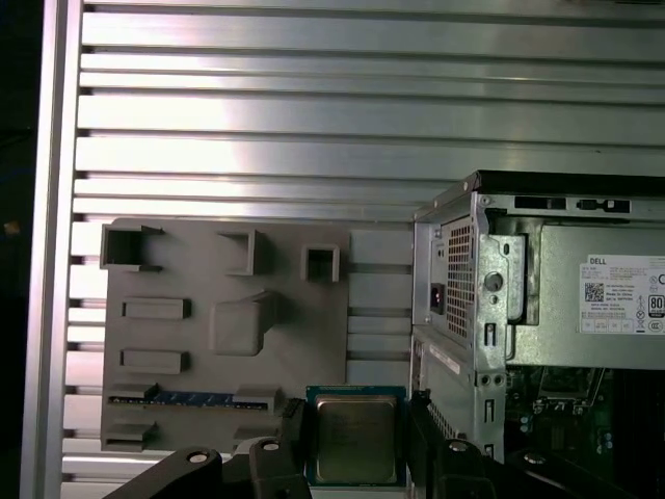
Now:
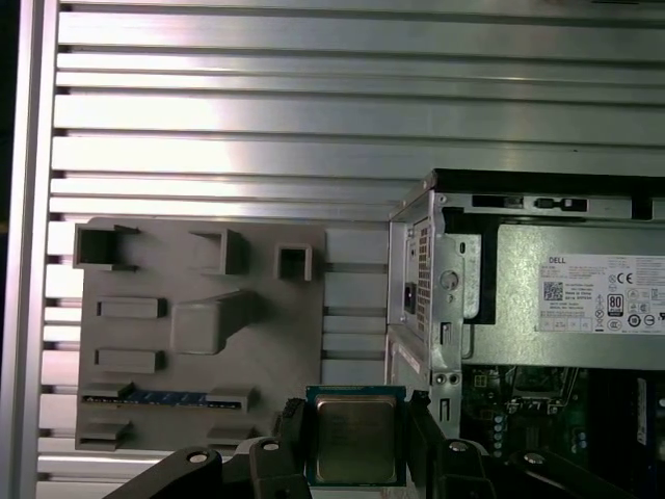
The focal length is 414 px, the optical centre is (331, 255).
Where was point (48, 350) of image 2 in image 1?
[72, 351]
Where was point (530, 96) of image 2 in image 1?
[554, 96]
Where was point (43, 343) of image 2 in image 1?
[67, 344]
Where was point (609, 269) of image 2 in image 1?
[650, 270]
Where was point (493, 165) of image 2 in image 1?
[516, 166]
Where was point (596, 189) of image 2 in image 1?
[641, 190]
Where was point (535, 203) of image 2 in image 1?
[578, 204]
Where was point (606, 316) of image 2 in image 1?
[647, 317]
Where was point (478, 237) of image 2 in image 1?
[522, 238]
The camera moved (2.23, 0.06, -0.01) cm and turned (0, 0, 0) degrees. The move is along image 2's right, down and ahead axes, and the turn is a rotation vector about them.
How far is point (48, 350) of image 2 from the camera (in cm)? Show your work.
Match in image 1: (72, 351)
Lens distortion: small
Without the rotation = (72, 351) rotated by (0, 0, 0) degrees = (72, 351)
Parallax in x = 72 - 48 = 24 px
Pixels from centre = 72 - 331 = -259 px
Depth = (focal length · move right - pixels from centre · move ahead) / parallax = (414 · 2.23 - (-259) · (-0.01)) / 24 = (923.22 - 2.59) / 24 = 920.63 / 24 = 38.4 cm
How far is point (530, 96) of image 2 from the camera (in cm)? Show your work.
Match in image 1: (554, 96)
Lens distortion: small
Without the rotation = (554, 96) rotated by (0, 0, 0) degrees = (554, 96)
Parallax in x = 554 - 530 = 24 px
Pixels from centre = 554 - 331 = 223 px
Depth = (focal length · move right - pixels from centre · move ahead) / parallax = (414 · 2.23 - 223 · (-0.01)) / 24 = (923.22 - (-2.23)) / 24 = 925.45 / 24 = 38.6 cm
